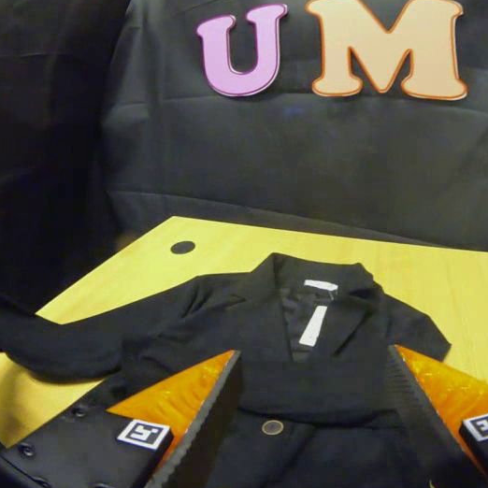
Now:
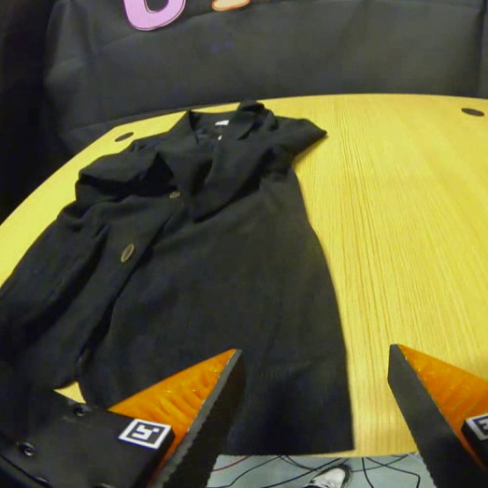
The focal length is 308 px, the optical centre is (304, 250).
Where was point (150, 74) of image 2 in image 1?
[224, 154]
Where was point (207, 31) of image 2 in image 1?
[300, 116]
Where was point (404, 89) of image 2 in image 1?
out of view
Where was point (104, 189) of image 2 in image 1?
hidden
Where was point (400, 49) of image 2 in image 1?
out of view
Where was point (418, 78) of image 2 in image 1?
out of view
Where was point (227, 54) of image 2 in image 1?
[322, 156]
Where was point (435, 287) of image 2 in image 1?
out of view
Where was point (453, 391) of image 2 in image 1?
on the gripper
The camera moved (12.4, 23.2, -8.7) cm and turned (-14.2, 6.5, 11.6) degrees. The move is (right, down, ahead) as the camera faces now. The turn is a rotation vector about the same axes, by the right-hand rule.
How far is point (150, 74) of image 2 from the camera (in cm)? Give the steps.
Same point in image 1: (224, 154)
Lens distortion: too large to triangulate
Estimated depth: about 76.4 cm
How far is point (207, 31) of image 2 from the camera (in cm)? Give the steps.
Same point in image 1: (300, 116)
Lens distortion: too large to triangulate
Estimated depth: about 65.9 cm
